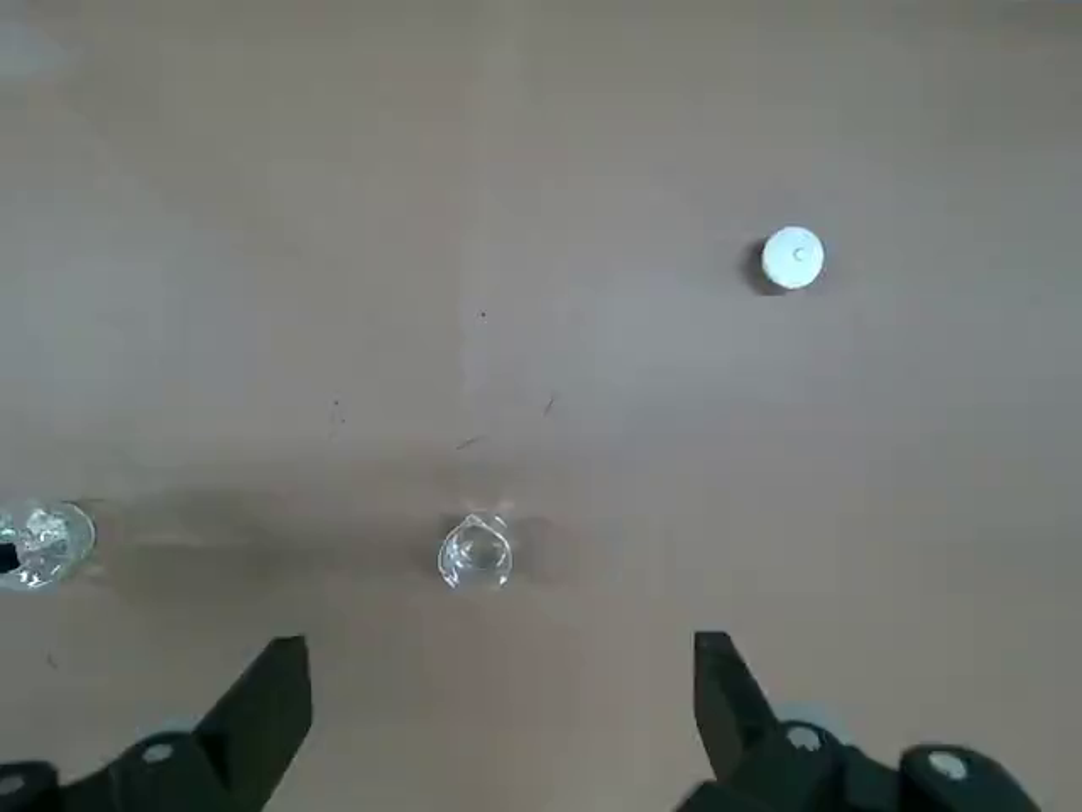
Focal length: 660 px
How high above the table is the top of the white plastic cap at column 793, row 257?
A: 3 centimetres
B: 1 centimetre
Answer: A
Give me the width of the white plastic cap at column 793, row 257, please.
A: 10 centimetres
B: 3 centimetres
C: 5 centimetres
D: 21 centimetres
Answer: C
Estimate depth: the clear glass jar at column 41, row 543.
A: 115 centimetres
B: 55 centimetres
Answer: B
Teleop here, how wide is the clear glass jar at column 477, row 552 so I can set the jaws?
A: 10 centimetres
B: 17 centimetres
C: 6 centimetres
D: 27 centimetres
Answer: C
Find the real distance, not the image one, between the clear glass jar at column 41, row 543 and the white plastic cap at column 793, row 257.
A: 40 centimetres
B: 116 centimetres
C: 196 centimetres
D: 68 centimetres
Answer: D
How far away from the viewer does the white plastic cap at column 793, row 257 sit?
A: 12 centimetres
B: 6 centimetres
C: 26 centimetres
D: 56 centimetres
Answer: D
